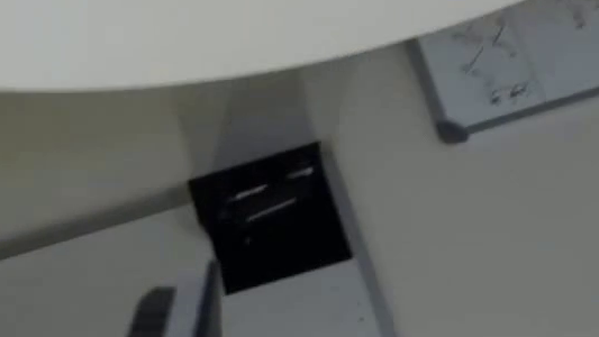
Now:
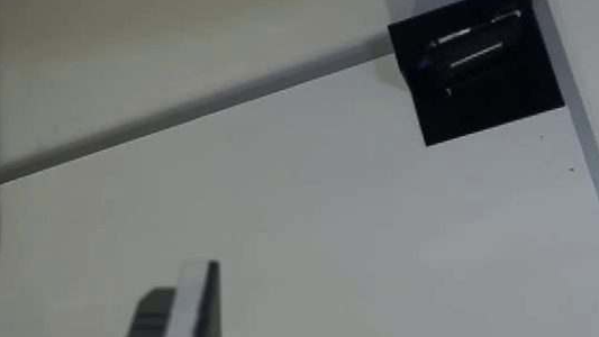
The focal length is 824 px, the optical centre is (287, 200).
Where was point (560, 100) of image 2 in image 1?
[349, 253]
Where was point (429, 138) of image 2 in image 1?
[228, 288]
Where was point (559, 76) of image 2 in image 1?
[347, 231]
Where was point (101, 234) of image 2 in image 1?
out of view
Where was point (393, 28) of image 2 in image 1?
[193, 183]
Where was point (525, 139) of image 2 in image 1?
[318, 290]
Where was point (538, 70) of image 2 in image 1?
[329, 224]
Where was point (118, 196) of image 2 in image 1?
out of view
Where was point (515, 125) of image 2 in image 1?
[309, 275]
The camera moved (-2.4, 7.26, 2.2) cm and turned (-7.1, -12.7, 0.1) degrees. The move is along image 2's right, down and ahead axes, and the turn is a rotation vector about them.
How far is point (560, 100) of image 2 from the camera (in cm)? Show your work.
In image 1: (349, 253)
Lens distortion: small
Corrected for the turn = (349, 253) rotated by (7.1, 12.7, -0.1) degrees = (539, 150)
Parallax in y = 150 - 100 = 50 px
Pixels from centre = 150 - 200 = -50 px
Depth = (focal length * move down - pixels from centre * move ahead) / parallax = (824 * 7.26 - (-50) * 2.2) / 50 = (5982.24 - (-110)) / 50 = 6092.24 / 50 = 121.8 cm
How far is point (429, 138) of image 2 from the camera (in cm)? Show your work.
In image 1: (228, 288)
Lens distortion: small
Corrected for the turn = (228, 288) rotated by (7.1, 12.7, -0.1) degrees = (412, 185)
Parallax in y = 185 - 138 = 47 px
Pixels from centre = 185 - 200 = -15 px
Depth = (focal length * move down - pixels from centre * move ahead) / parallax = (824 * 7.26 - (-15) * 2.2) / 47 = (5982.24 - (-33)) / 47 = 6015.24 / 47 = 128.0 cm
